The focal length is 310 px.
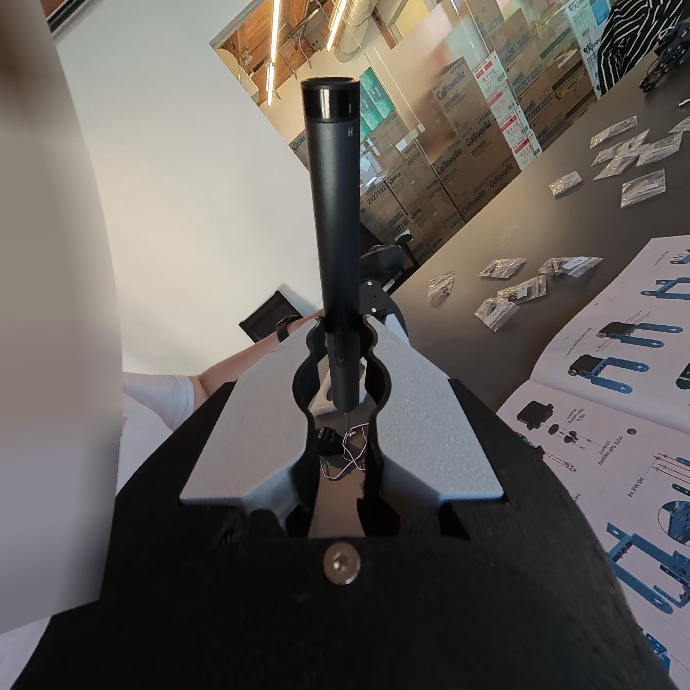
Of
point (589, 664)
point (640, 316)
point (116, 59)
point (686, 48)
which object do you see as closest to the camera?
point (589, 664)

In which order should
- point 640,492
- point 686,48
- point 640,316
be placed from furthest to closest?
point 686,48 → point 640,316 → point 640,492

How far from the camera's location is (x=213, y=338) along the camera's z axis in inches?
101.00

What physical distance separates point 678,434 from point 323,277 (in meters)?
0.255

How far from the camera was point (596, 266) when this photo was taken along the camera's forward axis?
356 millimetres

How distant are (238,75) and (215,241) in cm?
188.1

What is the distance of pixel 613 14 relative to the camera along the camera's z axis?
1523mm

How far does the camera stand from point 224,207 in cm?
231.2

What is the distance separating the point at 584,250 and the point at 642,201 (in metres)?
0.085

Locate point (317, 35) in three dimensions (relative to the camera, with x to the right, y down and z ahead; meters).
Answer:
(-0.429, -4.848, 4.894)

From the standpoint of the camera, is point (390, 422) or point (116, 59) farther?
point (116, 59)

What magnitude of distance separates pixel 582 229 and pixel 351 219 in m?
0.456

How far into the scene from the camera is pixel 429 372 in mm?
97

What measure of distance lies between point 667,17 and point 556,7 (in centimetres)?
174.8

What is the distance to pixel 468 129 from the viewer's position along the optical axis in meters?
2.675

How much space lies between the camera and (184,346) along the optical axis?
252.6 cm

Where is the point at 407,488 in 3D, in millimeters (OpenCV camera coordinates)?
(13, 31, 67)

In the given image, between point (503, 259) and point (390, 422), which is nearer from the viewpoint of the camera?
point (390, 422)

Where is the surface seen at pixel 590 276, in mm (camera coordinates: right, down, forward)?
(277, -78, 352)

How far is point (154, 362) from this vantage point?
98.65 inches

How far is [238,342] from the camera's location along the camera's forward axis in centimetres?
262.7

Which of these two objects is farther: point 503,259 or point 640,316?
point 503,259

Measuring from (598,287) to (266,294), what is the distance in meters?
2.441
